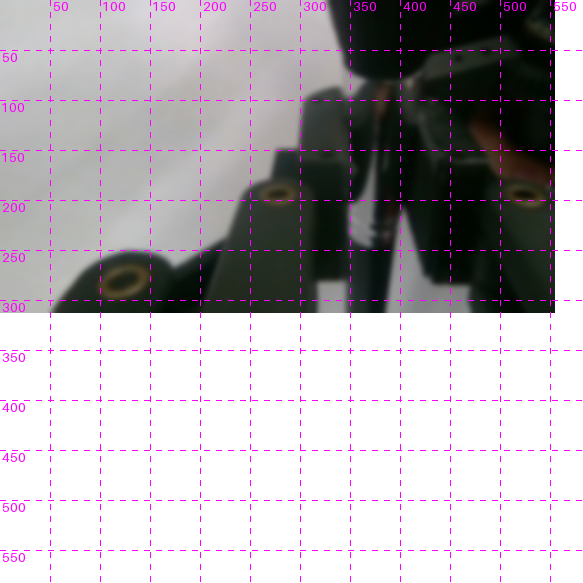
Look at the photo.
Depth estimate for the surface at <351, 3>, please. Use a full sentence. The picture puts the surface at <351, 3> at a depth of 0.071 meters.
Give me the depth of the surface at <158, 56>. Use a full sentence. The z-distance from the camera to the surface at <158, 56> is 0.225 meters.
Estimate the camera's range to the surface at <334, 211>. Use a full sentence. The range from the camera to the surface at <334, 211> is 0.078 meters.
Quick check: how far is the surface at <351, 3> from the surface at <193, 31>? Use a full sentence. The surface at <351, 3> and the surface at <193, 31> are 0.184 meters apart.
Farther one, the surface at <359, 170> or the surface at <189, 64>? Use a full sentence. Of the surface at <359, 170> and the surface at <189, 64>, the one with the larger depth is the surface at <189, 64>.
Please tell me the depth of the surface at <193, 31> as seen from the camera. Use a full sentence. From where the picture was taken, the surface at <193, 31> is about 0.241 meters away.
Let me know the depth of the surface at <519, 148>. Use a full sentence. The camera is separated from the surface at <519, 148> by 0.166 meters.
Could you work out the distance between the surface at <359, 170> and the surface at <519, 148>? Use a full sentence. The distance of the surface at <359, 170> from the surface at <519, 148> is about 0.109 meters.
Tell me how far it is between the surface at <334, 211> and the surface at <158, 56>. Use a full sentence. The estimated distance from the surface at <158, 56> to the surface at <334, 211> is 0.173 meters.
